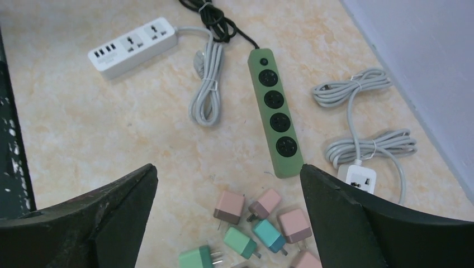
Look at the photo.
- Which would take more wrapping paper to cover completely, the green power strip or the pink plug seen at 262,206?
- the green power strip
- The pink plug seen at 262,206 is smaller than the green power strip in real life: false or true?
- true
